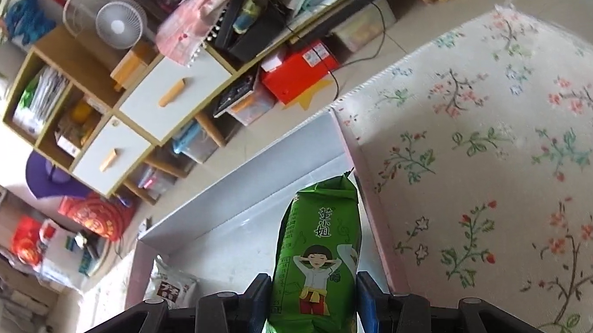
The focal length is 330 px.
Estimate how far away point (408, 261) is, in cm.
19.2
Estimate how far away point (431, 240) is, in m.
0.188
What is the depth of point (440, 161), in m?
0.212
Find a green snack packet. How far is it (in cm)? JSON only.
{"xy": [311, 327], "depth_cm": 11.0}
